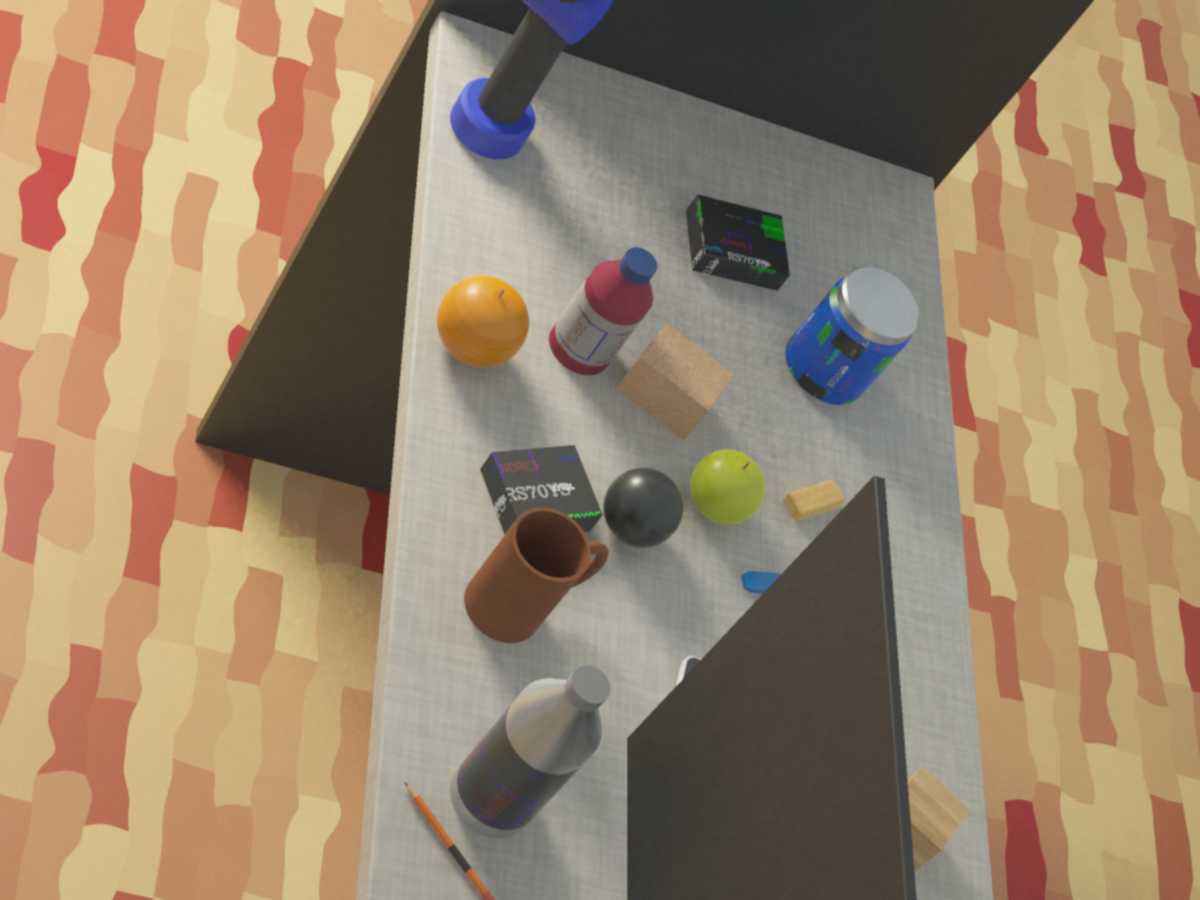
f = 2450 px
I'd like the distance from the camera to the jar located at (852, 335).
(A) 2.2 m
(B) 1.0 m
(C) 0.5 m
(A)

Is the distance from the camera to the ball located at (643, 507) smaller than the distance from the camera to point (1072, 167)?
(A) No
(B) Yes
(B)

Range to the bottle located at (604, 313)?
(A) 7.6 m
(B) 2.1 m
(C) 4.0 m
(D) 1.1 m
(B)

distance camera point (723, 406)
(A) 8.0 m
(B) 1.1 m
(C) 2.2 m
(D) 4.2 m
(C)

